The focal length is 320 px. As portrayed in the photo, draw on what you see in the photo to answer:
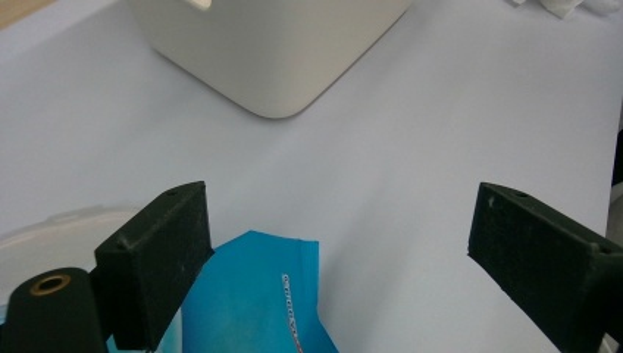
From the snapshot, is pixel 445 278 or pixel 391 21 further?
pixel 391 21

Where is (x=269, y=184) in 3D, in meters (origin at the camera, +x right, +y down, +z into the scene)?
(-0.030, 0.006, 0.224)

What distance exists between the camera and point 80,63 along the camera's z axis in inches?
10.58

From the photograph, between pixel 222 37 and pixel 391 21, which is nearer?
pixel 222 37

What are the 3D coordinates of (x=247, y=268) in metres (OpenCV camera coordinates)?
(-0.027, 0.039, 0.135)

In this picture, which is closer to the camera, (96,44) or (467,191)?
(467,191)

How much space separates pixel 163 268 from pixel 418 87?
26.4cm

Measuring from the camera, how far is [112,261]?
0.063 m

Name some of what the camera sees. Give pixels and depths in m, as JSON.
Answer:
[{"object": "blue packet", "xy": [256, 302], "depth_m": 0.127}]

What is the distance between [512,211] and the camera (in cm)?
7.9

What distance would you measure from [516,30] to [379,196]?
260mm

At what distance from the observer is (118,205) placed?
0.209m

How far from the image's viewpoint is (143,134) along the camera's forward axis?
23.8cm

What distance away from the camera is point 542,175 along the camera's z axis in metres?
0.245

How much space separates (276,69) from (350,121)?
8.4 centimetres

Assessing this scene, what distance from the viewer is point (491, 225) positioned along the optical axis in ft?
0.284

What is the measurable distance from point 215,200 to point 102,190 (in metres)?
0.076

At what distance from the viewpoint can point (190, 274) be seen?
0.282ft
